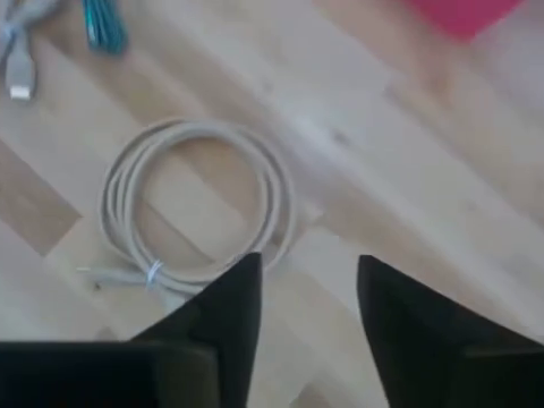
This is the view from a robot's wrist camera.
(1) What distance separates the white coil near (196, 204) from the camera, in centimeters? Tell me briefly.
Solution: The camera sees the white coil near (196, 204) at a depth of 30.8 centimeters.
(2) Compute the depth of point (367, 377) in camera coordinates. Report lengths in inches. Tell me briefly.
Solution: The estimated depth of point (367, 377) from the camera is 11.7 inches.
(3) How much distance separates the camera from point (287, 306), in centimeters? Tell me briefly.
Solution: The estimated depth of point (287, 306) from the camera is 30.2 centimeters.
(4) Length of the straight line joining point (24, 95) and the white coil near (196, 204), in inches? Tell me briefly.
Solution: The distance of point (24, 95) from the white coil near (196, 204) is about 6.7 inches.
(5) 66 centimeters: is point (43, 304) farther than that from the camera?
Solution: No
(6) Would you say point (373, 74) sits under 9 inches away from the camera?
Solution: No
